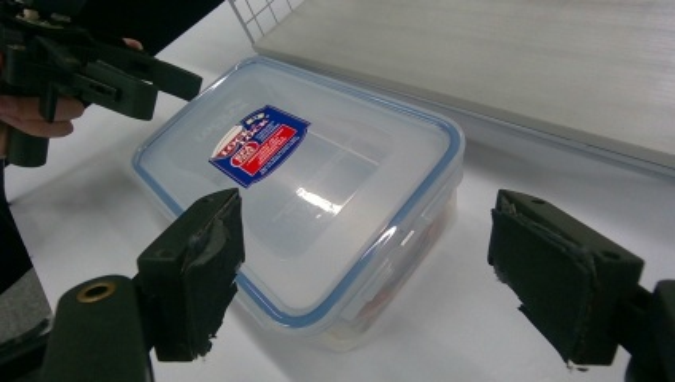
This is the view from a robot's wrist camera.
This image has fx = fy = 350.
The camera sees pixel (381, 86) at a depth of 30.1 cm.
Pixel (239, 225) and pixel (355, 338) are 12.8 cm apart.
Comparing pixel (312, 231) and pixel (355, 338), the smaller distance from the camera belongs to pixel (312, 231).
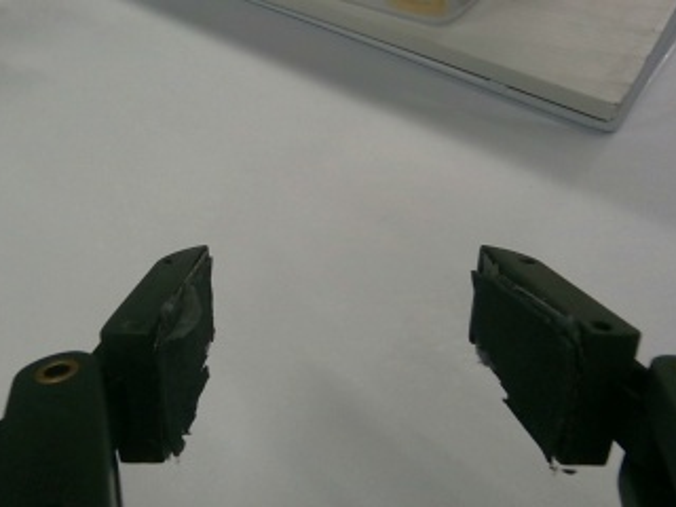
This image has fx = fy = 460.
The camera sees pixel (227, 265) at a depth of 19.8 cm.
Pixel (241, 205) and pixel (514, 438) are 14.7 cm apart.
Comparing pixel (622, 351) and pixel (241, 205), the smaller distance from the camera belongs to pixel (622, 351).
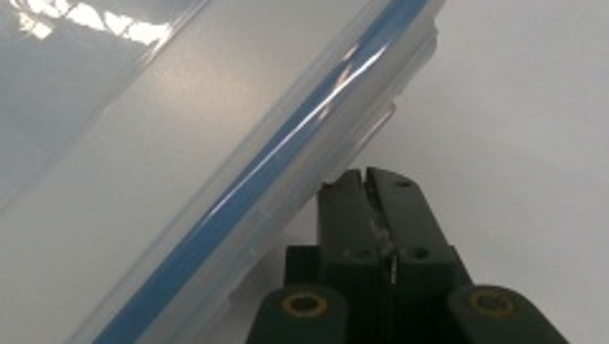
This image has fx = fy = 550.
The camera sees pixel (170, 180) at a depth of 15.5 cm.
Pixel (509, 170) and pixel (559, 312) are 4.5 cm apart.
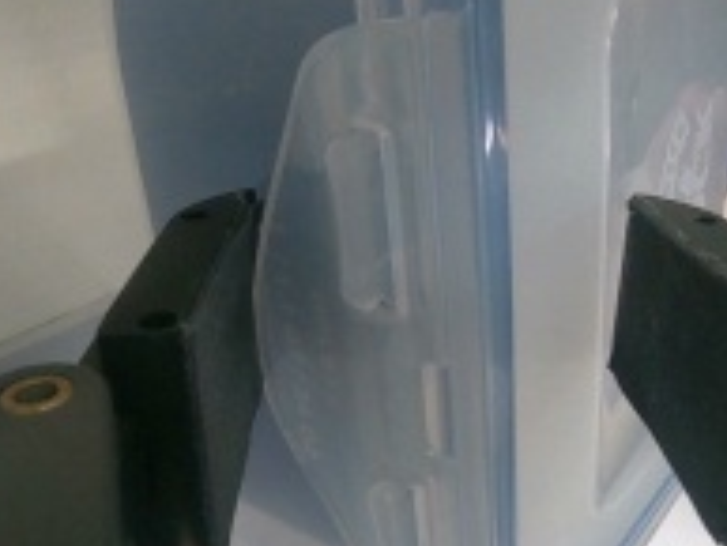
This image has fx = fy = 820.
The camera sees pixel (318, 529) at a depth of 16.2 cm.
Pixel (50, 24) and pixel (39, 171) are 3.5 cm apart.
